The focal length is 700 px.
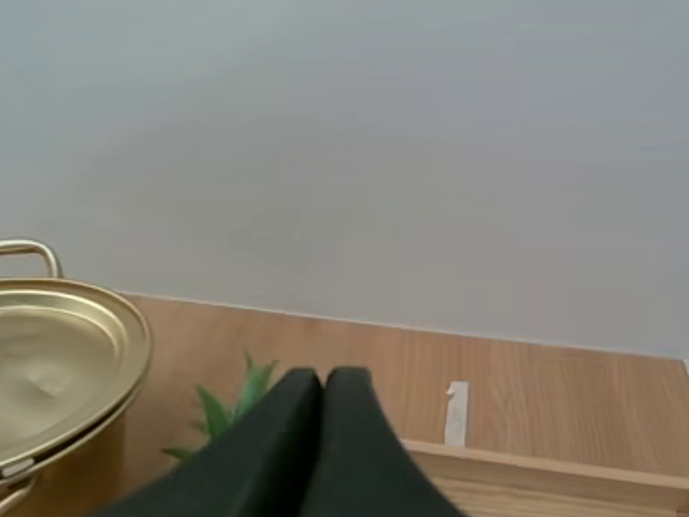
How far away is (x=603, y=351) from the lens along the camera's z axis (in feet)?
1.634

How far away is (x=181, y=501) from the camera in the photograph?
0.231 ft

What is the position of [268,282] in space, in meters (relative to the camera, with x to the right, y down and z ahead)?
(-0.055, 0.017, 0.529)

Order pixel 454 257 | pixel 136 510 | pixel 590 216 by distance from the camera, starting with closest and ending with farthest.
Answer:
pixel 136 510 < pixel 590 216 < pixel 454 257

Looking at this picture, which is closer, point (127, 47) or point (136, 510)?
point (136, 510)

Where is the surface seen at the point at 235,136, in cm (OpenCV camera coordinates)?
(-7.3, -8.4, 48.2)

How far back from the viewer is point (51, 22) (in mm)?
472

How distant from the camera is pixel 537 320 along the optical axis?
1.636 feet

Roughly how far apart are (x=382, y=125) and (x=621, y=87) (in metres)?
0.153

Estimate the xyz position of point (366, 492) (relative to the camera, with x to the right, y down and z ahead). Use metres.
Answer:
(0.002, 0.024, 0.074)

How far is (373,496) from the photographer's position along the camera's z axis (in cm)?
7.3

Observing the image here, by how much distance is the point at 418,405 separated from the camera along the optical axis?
442 millimetres

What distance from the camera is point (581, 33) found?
15.92 inches

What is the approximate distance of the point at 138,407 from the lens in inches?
17.26

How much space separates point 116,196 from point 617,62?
35.8 centimetres

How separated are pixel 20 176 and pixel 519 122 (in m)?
0.362

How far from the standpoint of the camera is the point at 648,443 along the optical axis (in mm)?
410

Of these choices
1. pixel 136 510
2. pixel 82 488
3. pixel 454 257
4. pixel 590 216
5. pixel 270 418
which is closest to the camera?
pixel 136 510

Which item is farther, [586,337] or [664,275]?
[586,337]

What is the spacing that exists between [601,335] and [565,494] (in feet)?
0.538

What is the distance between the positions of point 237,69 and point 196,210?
0.111m

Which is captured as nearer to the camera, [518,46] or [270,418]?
[270,418]

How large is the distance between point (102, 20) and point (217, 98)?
0.090 meters
